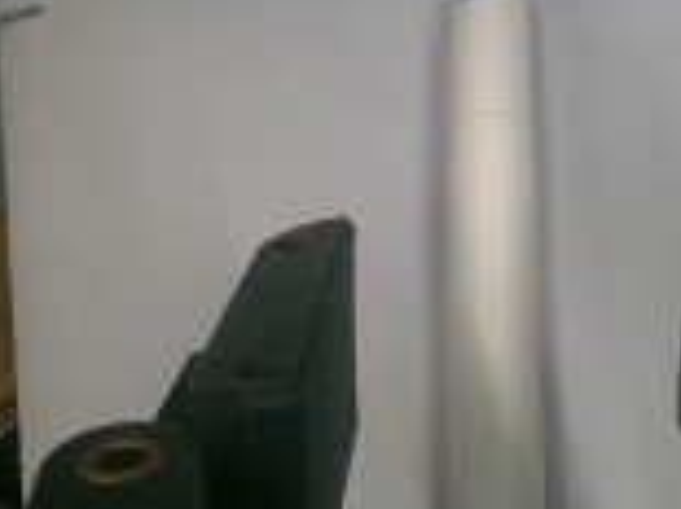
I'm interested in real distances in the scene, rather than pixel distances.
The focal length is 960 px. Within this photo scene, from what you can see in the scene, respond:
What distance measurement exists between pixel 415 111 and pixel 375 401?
0.047m

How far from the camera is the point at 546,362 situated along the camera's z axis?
137 mm

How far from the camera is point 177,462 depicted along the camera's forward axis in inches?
2.64

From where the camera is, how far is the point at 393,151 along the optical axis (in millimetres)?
152

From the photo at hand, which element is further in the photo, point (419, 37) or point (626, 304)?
point (419, 37)

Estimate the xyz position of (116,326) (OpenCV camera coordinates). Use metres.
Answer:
(-0.034, 0.011, 0.149)

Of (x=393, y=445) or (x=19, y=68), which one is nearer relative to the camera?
(x=393, y=445)

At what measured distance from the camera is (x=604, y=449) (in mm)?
131

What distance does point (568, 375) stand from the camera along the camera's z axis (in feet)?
0.445

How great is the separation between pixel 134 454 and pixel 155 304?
3.23 inches

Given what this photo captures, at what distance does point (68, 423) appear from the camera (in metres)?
0.146

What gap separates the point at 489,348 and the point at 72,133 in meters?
0.082

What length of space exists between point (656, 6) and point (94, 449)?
4.82 inches

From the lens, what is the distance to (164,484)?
0.213ft

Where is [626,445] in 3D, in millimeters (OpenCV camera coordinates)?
(40, 27, 131)

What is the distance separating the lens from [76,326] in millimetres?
151

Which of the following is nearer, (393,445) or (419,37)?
(393,445)

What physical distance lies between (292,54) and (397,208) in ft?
0.110

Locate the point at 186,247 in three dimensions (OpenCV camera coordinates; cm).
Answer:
(-2.4, -0.1, 15.2)

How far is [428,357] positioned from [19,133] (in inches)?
3.12

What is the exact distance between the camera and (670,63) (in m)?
0.150
